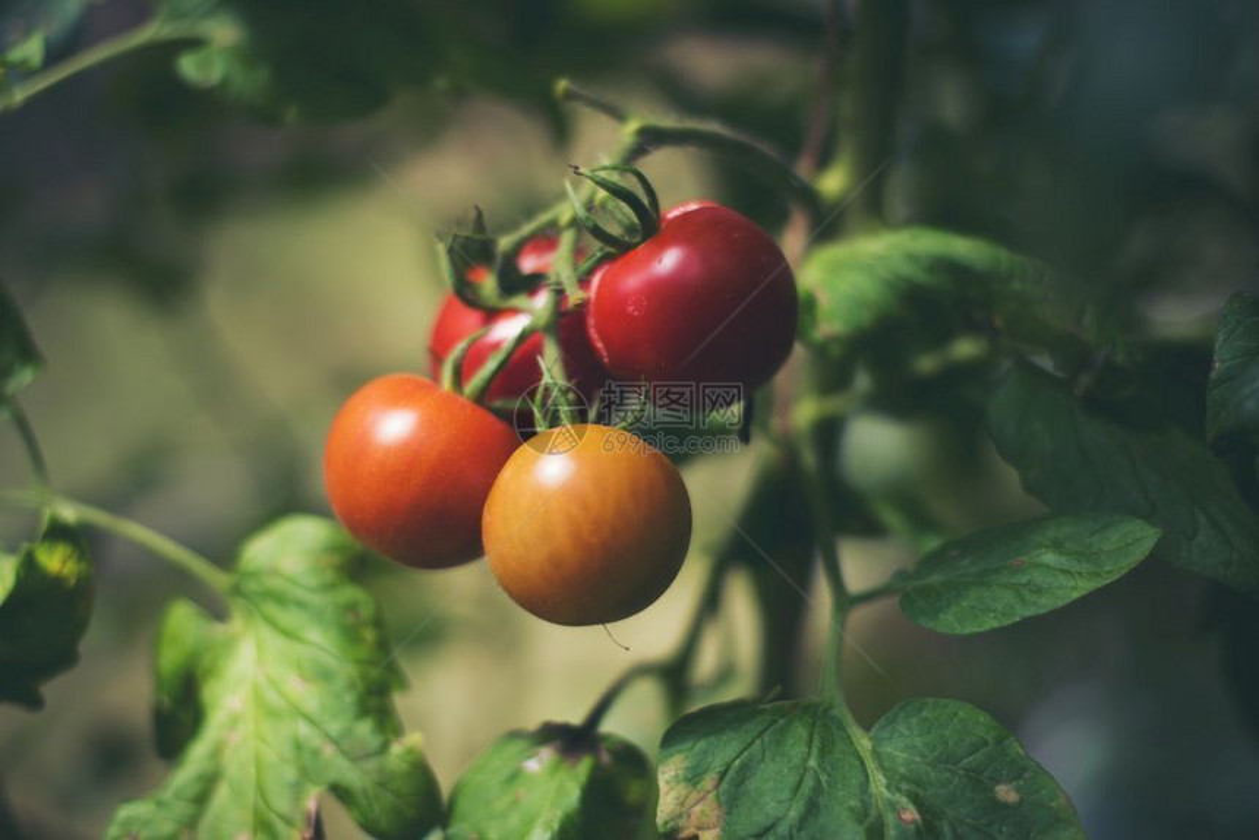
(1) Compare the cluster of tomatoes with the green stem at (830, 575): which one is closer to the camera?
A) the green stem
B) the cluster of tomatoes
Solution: B
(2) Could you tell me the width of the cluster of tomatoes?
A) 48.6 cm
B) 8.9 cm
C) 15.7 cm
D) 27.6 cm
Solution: B
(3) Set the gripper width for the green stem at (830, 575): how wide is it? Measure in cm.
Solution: 0.4 cm
